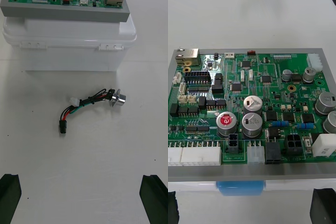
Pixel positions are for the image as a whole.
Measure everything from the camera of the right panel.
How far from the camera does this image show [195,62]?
0.217 m

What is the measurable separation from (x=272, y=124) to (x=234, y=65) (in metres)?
0.091

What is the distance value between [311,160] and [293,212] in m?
0.156

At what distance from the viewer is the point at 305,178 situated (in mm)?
159

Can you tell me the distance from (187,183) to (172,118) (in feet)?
0.230

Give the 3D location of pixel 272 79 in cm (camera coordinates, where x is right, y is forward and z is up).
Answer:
(2.2, 21.3, 3.7)

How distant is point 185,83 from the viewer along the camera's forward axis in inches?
7.91

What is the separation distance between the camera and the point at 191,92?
7.90 inches

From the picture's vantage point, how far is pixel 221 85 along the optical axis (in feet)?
0.650

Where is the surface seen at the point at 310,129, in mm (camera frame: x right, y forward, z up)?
(55, 177, -16)

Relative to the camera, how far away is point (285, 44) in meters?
0.492

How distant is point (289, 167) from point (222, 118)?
0.070 metres

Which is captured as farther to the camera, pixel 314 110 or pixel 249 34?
pixel 249 34

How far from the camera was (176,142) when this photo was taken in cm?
16.8

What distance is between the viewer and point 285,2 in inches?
24.43

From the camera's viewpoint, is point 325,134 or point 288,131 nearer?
point 325,134

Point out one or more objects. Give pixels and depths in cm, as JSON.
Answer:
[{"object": "board", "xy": [252, 112], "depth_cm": 17.1}]
